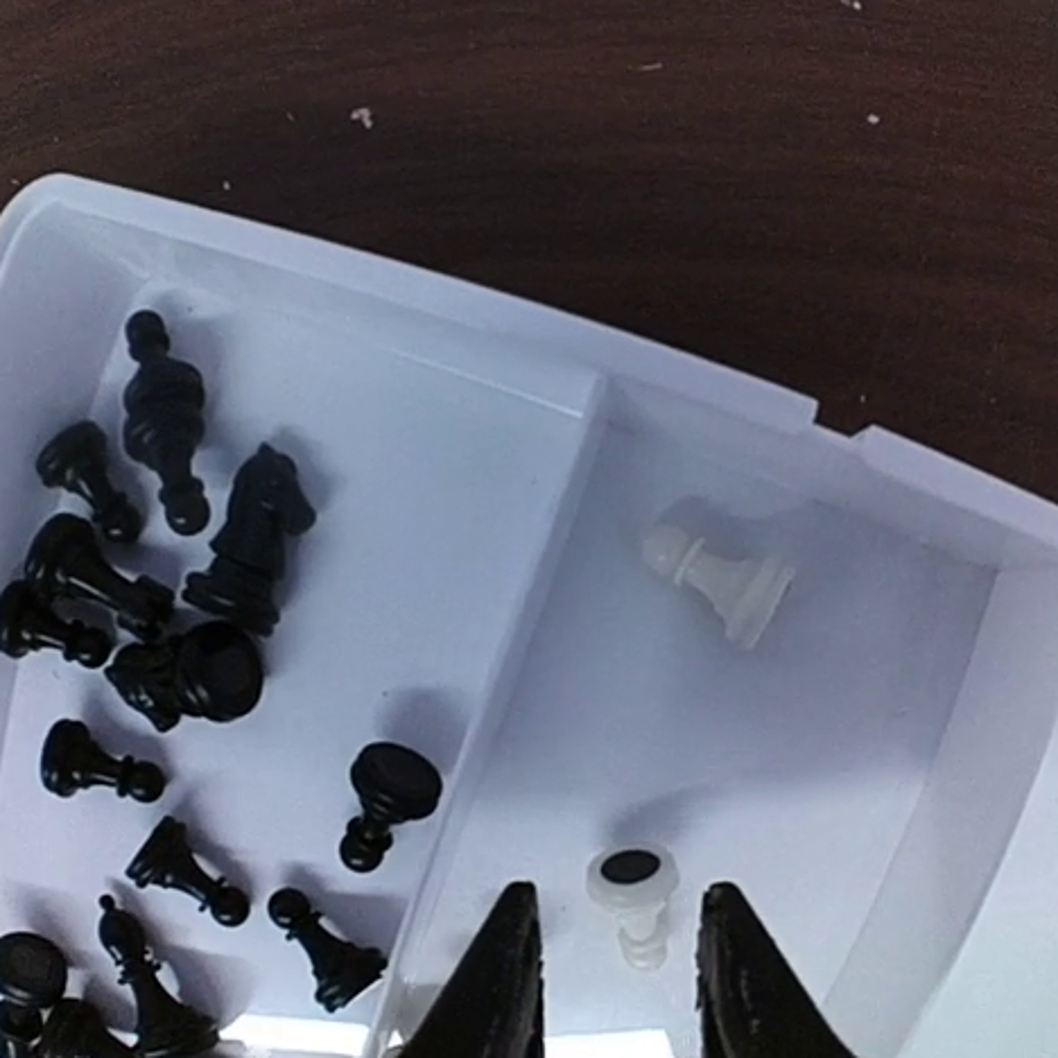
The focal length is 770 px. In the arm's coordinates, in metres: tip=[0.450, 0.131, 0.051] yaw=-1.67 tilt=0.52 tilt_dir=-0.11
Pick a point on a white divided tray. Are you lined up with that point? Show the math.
White divided tray: pixel (1000, 769)
Spot straight below the gripper: (618, 841)
Error right in the picture ≈ 0.061 m
Error up in the picture ≈ 0.013 m
Picture right, in the arm's axes = (cos(yaw), sin(yaw)) = (cos(-1.67), sin(-1.67)) = (-0.099, -0.995)
Picture up, in the arm's axes = (-sin(yaw), cos(yaw)) = (0.995, -0.099)
Move = error right × picture right + error up × picture up = 0.061 × (-0.099, -0.995) + 0.013 × (0.995, -0.099) = (0.007, -0.062) m
New position = tip + move = (0.450, 0.131) + (0.007, -0.062) = (0.457, 0.069) m
Length of the move = √(0.007² + (-0.062)²) = 0.062 m
Lined up (within 0.02 m)? 0.062 ≥ 0.02, so no
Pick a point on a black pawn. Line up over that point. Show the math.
Black pawn: pixel (399, 785)
Spot straight below the gripper: (618, 841)
Error right in the picture ≈ -0.035 m
Error up in the picture ≈ 0.013 m
Picture right, in the arm's axes = (cos(yaw), sin(yaw)) = (cos(-1.67), sin(-1.67)) = (-0.099, -0.995)
Picture up, in the arm's axes = (-sin(yaw), cos(yaw)) = (0.995, -0.099)
Move = error right × picture right + error up × picture up = -0.035 × (-0.099, -0.995) + 0.013 × (0.995, -0.099) = (0.016, 0.034) m
New position = tip + move = (0.450, 0.131) + (0.016, 0.034) = (0.466, 0.165) m
Length of the move = √(0.016² + 0.034²) = 0.038 m
Lined up before moving (within 0.02 m)? 0.038 ≥ 0.02, so no
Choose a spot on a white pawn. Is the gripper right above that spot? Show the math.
White pawn: pixel (744, 593)
Spot straight below the gripper: (618, 841)
Error right in the picture ≈ 0.021 m
Error up in the picture ≈ 0.043 m
Picture right, in the arm's axes = (cos(yaw), sin(yaw)) = (cos(-1.67), sin(-1.67)) = (-0.099, -0.995)
Picture up, in the arm's axes = (-sin(yaw), cos(yaw)) = (0.995, -0.099)
Move = error right × picture right + error up × picture up = 0.021 × (-0.099, -0.995) + 0.043 × (0.995, -0.099) = (0.041, -0.025) m
New position = tip + move = (0.450, 0.131) + (0.041, -0.025) = (0.491, 0.106) m
Length of the move = √(0.041² + (-0.025)²) = 0.048 m
Lined up (within 0.02 m)? 0.048 ≥ 0.02, so no
